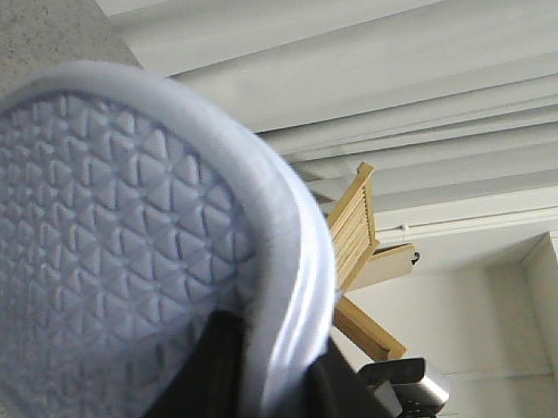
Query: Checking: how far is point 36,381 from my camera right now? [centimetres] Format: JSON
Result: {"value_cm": 14.8}
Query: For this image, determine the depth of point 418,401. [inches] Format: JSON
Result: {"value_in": 15.9}
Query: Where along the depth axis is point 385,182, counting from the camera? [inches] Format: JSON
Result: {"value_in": 45.8}
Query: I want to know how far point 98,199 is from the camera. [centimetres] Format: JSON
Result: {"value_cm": 13.2}
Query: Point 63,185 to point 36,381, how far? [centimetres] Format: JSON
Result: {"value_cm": 5.3}
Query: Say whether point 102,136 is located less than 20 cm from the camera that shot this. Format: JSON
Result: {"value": true}
